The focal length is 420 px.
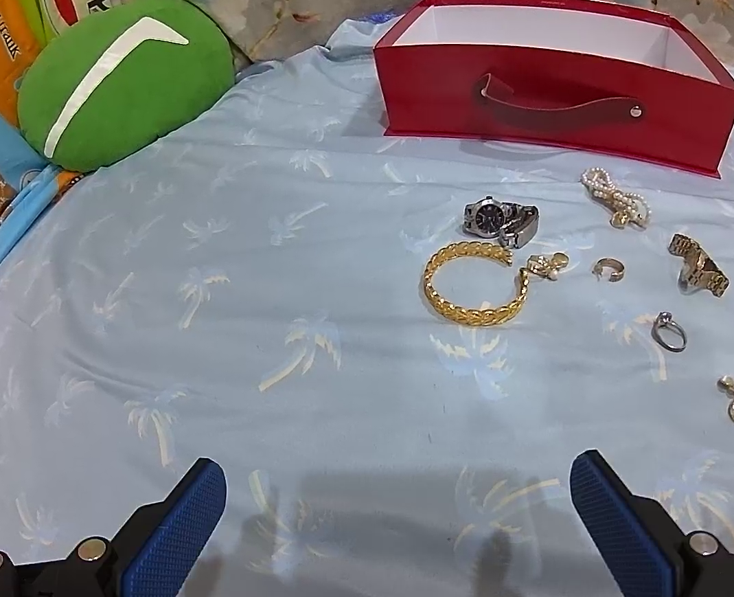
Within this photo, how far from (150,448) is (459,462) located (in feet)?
0.497

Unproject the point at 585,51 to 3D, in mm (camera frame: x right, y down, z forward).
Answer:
(263, -315, 411)

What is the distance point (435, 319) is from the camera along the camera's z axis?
0.701ft

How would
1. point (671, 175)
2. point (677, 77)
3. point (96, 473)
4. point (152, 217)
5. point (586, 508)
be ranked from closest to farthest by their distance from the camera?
point (586, 508), point (96, 473), point (677, 77), point (671, 175), point (152, 217)

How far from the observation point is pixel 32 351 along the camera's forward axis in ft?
0.863

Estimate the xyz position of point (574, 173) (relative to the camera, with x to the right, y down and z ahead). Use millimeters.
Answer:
(160, -101, 293)

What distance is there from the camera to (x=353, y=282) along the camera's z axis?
0.799ft

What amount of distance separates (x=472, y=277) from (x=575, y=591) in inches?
6.60

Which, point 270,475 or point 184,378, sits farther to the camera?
point 184,378

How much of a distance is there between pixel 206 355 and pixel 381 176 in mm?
189

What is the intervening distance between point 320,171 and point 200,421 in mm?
233

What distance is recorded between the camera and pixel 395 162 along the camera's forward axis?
0.333m

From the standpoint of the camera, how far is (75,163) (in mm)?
497

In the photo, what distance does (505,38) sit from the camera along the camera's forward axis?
440 millimetres

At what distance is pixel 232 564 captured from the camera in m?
0.141

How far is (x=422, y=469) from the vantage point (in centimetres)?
15.9

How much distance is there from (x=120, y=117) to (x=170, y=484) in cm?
54.8

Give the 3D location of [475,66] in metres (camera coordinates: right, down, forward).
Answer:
(0.085, -0.192, 0.303)

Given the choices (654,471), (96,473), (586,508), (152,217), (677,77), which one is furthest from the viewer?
(152,217)

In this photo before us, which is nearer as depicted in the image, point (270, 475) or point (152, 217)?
point (270, 475)

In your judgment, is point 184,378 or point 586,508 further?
point 184,378

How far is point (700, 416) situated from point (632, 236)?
0.131 m

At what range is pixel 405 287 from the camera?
0.233m
